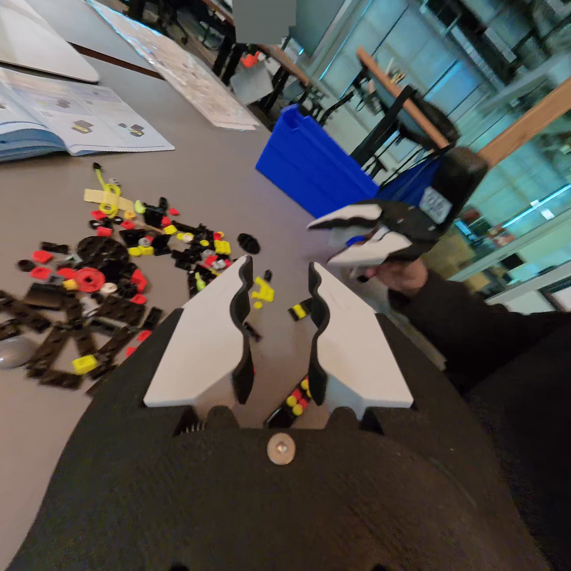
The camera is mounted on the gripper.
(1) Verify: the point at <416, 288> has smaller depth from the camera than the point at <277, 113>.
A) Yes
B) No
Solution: A)
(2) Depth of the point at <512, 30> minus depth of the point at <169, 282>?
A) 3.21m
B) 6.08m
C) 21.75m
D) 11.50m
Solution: A)
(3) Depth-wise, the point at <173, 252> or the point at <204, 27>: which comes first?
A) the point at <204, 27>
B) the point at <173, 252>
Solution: B)
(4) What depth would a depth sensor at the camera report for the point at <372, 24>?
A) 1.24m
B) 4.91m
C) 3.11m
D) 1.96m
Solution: B)
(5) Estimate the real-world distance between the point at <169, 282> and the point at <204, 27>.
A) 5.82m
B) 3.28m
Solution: A)
